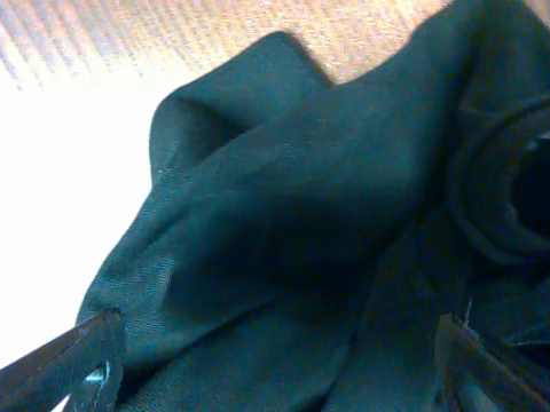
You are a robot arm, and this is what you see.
Fingertips to the black garment at column 296, row 258: how far? Round it. Write numbers in words.
five centimetres
